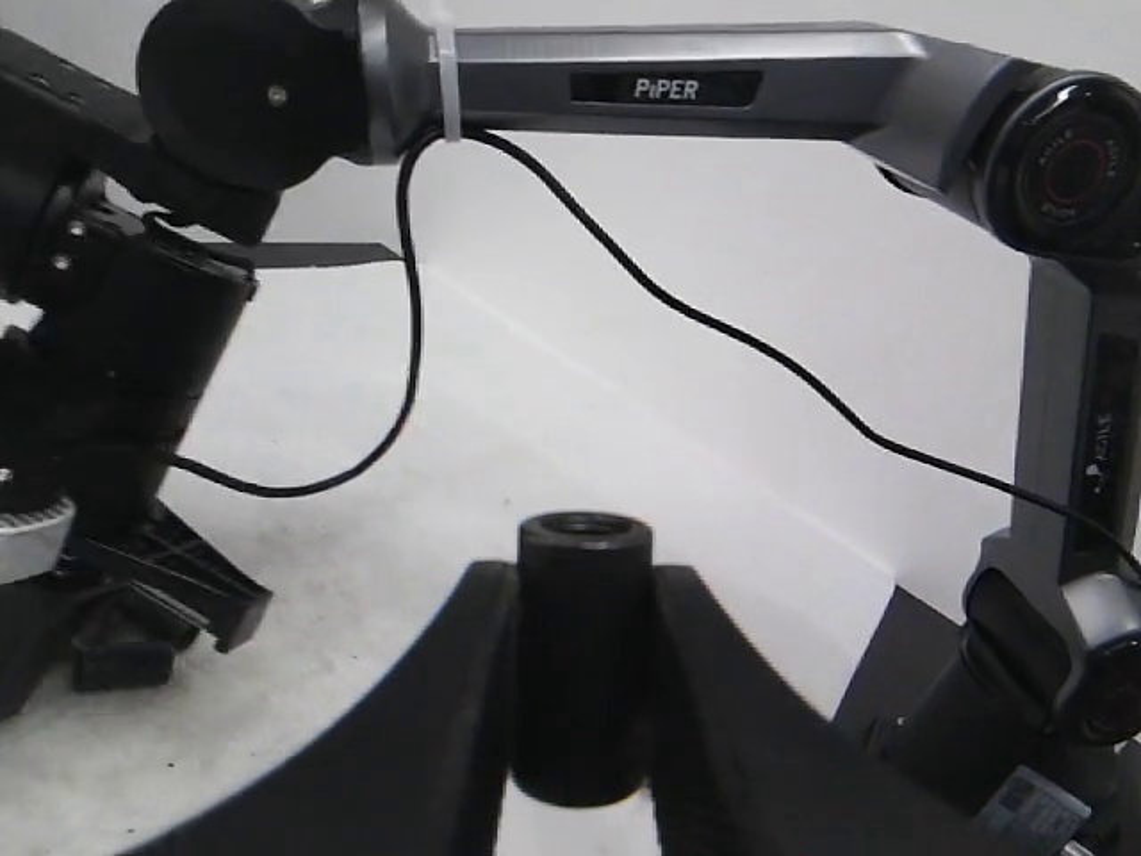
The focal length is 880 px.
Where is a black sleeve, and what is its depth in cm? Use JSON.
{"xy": [585, 714], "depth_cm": 10.4}
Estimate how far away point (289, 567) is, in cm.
46.4
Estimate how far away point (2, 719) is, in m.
0.326
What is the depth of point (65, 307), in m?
0.273
